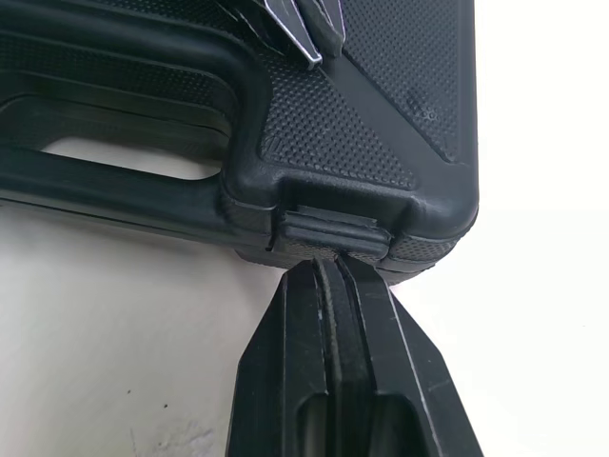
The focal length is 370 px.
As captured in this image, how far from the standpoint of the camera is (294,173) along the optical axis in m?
0.09

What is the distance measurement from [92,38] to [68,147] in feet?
0.20

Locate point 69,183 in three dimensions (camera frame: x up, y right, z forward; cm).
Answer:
(1.3, -6.4, 10.2)

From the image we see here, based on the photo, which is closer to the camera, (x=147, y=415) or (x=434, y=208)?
(x=434, y=208)

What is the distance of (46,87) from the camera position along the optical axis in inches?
4.75

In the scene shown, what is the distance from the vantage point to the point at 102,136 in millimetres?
145

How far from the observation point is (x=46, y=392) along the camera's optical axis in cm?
11.6

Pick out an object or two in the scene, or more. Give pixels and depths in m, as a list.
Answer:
- corner latch (333, 231): 0.098 m

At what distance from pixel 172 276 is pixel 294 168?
68 millimetres

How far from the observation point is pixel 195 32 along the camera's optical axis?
0.10 m

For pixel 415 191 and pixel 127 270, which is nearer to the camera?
pixel 415 191

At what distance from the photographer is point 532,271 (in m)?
0.15

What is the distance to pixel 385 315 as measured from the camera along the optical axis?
0.216 feet

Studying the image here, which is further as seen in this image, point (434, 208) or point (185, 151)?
point (185, 151)

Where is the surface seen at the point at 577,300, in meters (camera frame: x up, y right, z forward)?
(-0.028, 0.109, 0.145)

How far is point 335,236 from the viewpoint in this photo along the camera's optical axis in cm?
9.8

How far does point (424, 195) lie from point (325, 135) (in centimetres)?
2.9
